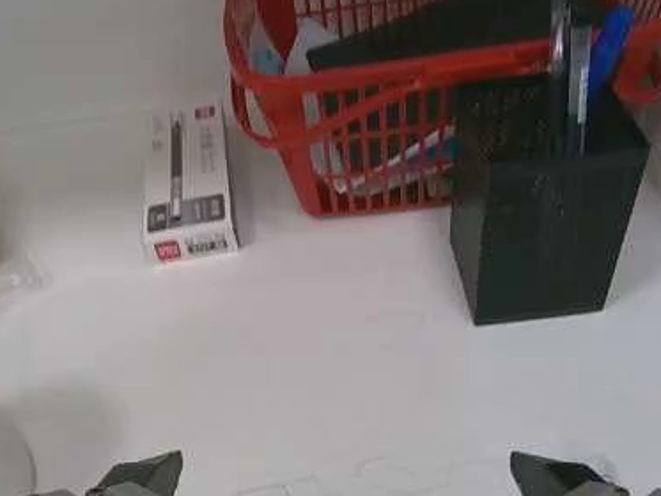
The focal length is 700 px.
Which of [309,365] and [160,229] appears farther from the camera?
[160,229]

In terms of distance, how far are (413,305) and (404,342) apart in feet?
0.09

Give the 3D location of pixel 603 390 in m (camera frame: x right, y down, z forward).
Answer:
(0.137, 0.072, 0.344)

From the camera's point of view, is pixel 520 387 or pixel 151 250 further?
pixel 151 250

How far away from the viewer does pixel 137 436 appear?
1.147ft

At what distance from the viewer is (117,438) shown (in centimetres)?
35.0

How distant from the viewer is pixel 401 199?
44.7 centimetres

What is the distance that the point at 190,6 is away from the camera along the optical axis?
0.52 metres

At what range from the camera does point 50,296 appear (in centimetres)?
43.1

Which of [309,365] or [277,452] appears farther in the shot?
[309,365]

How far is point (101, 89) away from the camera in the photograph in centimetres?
56.0

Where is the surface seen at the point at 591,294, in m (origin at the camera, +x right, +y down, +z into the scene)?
(0.138, 0.025, 0.369)

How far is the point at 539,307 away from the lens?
0.37 metres

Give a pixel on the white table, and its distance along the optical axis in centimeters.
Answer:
[341,356], 37.5 centimeters

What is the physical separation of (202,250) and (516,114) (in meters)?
0.20

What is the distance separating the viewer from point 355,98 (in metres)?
0.38

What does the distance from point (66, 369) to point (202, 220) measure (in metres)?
0.12

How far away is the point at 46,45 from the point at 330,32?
21.5cm

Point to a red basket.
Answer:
(447, 45)
